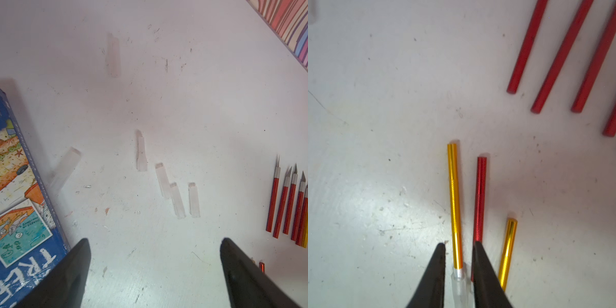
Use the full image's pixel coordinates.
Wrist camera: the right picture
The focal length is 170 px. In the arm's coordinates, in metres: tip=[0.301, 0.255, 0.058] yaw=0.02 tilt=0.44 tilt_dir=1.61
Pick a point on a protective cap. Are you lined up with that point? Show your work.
Protective cap: at (459, 289)
Going straight down, the gripper lands at: (461, 218)
Error right in the image ≈ -0.002 m
Error up in the image ≈ -0.059 m
Image right, in the arm's axes = (cos(yaw), sin(yaw)) = (cos(0.02), sin(0.02)) = (1.000, 0.020)
Image up, in the arm's axes = (-sin(yaw), cos(yaw)) = (-0.020, 1.000)
Move = error right * image right + error up * image up = -0.002 * (1.000, 0.020) + (-0.059) * (-0.020, 1.000) = (-0.001, -0.059) m
Target = tip + move = (0.301, 0.255) + (-0.001, -0.059) = (0.300, 0.196) m
Distance to move = sqrt((-0.001)^2 + (-0.059)^2) = 0.059 m
Lined up (within 0.02 m)? 0.059 >= 0.02, so no
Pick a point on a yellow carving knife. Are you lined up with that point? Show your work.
Yellow carving knife: at (454, 199)
Going straight down, the gripper lands at: (461, 218)
Error right in the image ≈ -0.007 m
Error up in the image ≈ 0.015 m
Image right, in the arm's axes = (cos(yaw), sin(yaw)) = (cos(0.02), sin(0.02)) = (1.000, 0.020)
Image up, in the arm's axes = (-sin(yaw), cos(yaw)) = (-0.020, 1.000)
Move = error right * image right + error up * image up = -0.007 * (1.000, 0.020) + 0.015 * (-0.020, 1.000) = (-0.007, 0.015) m
Target = tip + move = (0.301, 0.255) + (-0.007, 0.015) = (0.294, 0.270) m
Distance to move = sqrt((-0.007)^2 + 0.015^2) = 0.017 m
Lined up (within 0.02 m)? 0.017 < 0.02, so yes
